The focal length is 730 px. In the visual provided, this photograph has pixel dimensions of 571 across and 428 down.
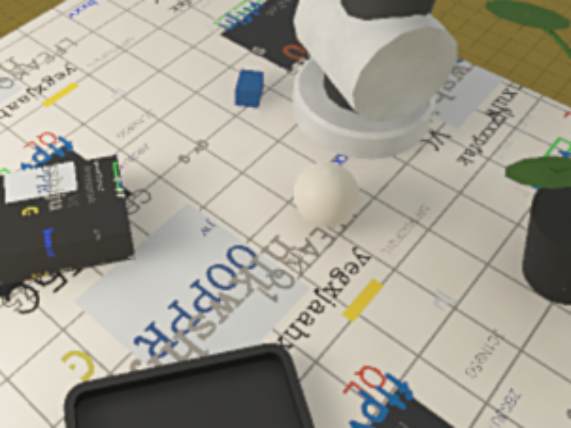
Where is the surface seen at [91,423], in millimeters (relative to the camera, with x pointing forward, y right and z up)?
(537, -141, -150)

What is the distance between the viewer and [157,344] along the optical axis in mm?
582

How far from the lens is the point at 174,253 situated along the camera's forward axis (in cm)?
63.6

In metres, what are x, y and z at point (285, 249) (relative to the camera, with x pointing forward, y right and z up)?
(0.646, -0.001, -0.030)

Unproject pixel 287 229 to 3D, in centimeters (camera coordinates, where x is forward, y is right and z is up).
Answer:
(66.0, 0.1, -1.3)

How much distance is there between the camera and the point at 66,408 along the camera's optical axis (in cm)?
52.9

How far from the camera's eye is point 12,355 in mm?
567

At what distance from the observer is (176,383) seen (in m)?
0.560

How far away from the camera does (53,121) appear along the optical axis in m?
0.729

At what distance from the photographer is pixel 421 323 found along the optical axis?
2.001 ft

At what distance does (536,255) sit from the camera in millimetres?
603

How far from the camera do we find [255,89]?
0.740m
